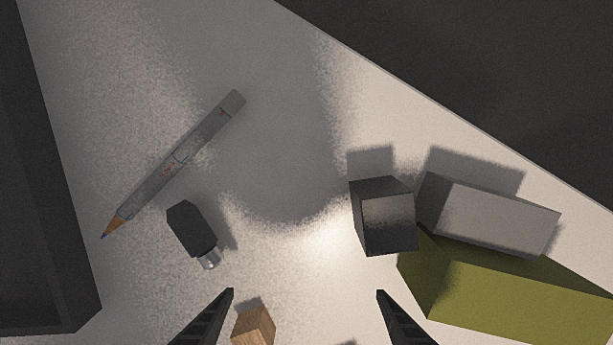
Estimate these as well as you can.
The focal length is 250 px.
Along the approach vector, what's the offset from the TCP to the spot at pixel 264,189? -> 1.2 in
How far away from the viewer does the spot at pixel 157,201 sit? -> 6.8 in
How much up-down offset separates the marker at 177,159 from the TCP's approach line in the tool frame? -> up 3.1 in
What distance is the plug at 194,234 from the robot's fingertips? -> 3.0 in
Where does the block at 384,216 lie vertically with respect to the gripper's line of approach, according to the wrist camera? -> up 2.1 in
